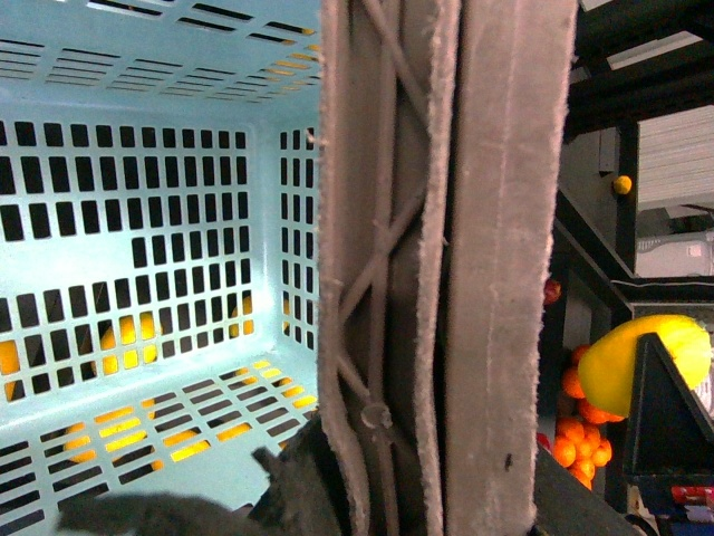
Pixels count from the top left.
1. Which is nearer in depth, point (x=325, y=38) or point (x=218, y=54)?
Closer: point (x=325, y=38)
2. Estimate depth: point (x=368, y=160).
It's about 3.1 inches away.
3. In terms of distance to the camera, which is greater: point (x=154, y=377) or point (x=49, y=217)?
Point (x=154, y=377), I'd say.
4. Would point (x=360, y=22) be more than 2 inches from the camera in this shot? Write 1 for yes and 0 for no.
1
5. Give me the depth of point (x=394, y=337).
Looks like 3.2 inches.
